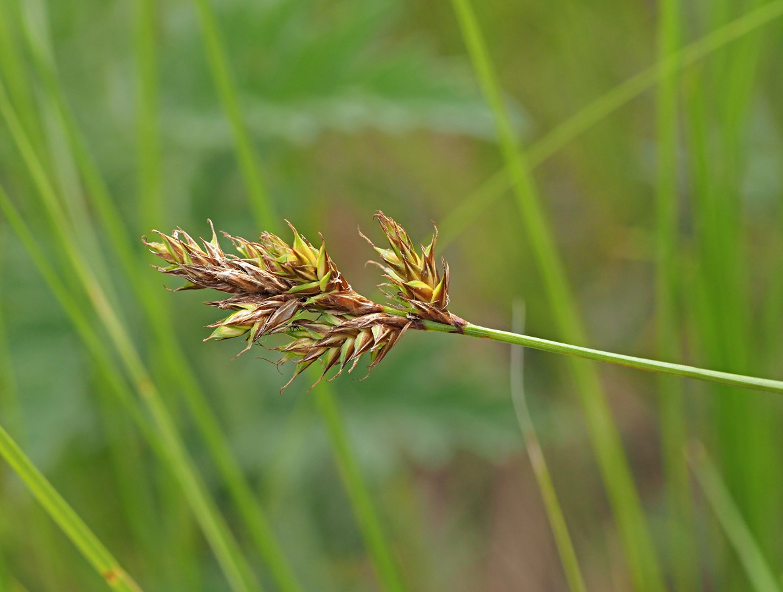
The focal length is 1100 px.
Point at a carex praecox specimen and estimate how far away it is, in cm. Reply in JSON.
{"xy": [311, 294], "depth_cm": 7.8}
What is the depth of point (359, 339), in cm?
7.6
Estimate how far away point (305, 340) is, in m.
0.078
